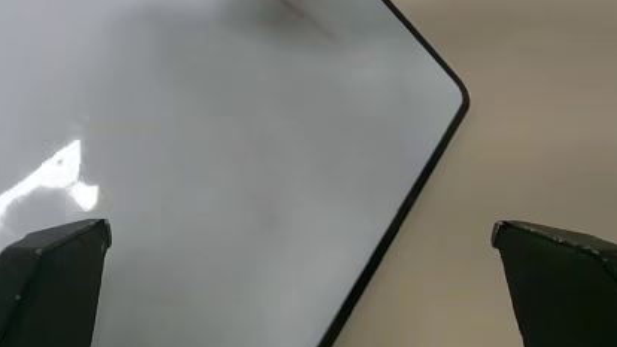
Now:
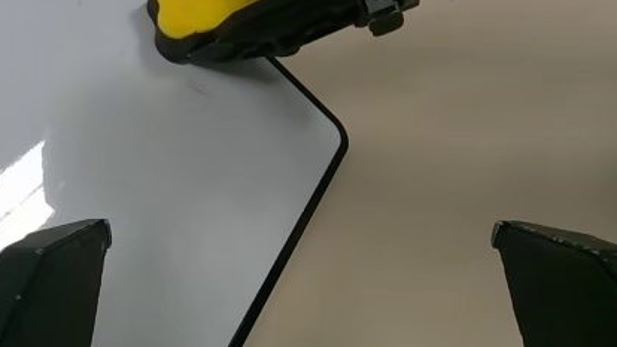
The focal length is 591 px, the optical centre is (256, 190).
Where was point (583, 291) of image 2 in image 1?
on the gripper
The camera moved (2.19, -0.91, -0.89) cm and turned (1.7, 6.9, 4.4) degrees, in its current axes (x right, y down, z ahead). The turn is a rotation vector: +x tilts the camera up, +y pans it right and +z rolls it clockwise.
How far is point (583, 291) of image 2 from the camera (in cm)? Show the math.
Same point in image 1: it moves with the camera, so can't triangulate
Depth by eye: about 7.7 cm
